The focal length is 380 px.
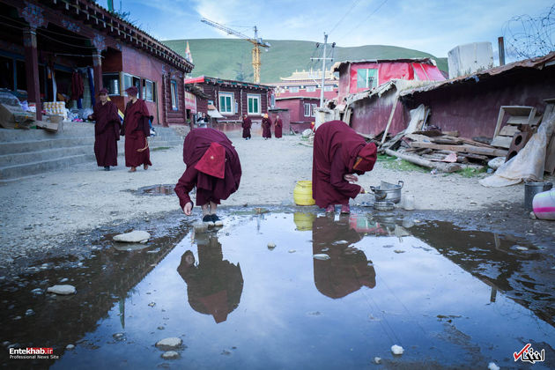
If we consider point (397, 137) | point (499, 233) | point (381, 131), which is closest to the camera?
point (499, 233)

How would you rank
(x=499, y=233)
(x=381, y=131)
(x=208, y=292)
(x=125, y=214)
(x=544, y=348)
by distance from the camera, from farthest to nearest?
(x=381, y=131) > (x=125, y=214) > (x=499, y=233) > (x=208, y=292) > (x=544, y=348)

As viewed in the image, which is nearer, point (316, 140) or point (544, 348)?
point (544, 348)

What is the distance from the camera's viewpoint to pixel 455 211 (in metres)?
4.58

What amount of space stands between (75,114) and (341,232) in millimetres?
10690

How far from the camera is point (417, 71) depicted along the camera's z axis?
22.5 metres

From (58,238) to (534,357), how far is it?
12.0 ft

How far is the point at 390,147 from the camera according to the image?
426 inches

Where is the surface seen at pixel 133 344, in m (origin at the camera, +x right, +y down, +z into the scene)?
(-0.70, 0.77, 1.84)

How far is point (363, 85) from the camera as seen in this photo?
2353cm

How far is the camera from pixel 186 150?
3.83m

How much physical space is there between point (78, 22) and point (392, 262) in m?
11.6

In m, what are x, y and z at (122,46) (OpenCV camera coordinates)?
(-5.43, -4.85, 13.28)

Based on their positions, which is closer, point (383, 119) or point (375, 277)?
point (375, 277)

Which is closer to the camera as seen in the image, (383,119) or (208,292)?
(208,292)

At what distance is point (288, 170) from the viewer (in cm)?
839

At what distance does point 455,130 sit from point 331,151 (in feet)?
20.9

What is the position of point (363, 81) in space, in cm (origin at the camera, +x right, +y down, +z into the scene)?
(529, -638, 2344)

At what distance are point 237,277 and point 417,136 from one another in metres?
7.90

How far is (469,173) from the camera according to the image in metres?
6.91

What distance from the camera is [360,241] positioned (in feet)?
11.4

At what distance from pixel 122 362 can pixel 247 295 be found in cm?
86

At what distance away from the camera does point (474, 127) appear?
8.69 m
